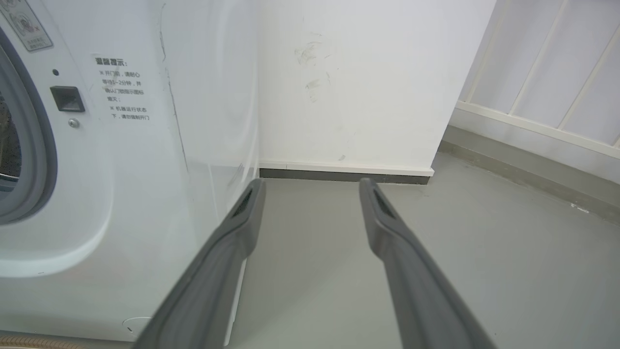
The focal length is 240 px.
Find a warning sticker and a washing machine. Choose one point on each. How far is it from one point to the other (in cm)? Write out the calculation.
Warning sticker: at (119, 84), depth: about 18.0 cm
Washing machine: at (130, 122), depth: about 19.7 cm
Gap across the image: about 2.7 cm
Depth gap = 19.7 - 18.0 = 1.7 cm
Straight-line distance = sqrt(gap across the image^2 + depth gap^2) = sqrt(2.7^2 + 1.7^2) = 3.2 cm
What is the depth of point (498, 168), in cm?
114.9
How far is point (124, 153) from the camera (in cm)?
21.2
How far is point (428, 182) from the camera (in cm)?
104.0
